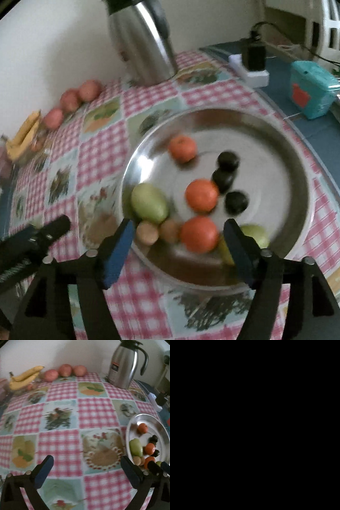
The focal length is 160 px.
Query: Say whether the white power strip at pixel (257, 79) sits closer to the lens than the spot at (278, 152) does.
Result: no
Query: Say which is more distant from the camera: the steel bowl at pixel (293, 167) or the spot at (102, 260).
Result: steel bowl at pixel (293, 167)
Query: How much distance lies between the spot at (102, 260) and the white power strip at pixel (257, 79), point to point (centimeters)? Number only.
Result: 35
